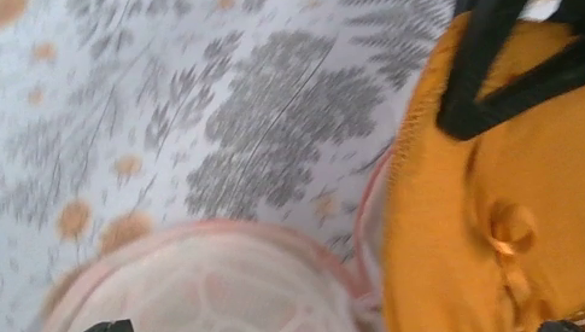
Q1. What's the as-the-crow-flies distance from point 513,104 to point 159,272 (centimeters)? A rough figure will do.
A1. 19

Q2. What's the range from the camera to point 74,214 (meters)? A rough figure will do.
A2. 0.33

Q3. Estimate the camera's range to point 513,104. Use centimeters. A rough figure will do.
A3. 18

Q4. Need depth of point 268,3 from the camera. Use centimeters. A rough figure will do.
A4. 39

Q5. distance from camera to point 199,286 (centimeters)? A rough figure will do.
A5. 27

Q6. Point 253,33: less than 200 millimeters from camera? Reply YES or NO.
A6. NO.

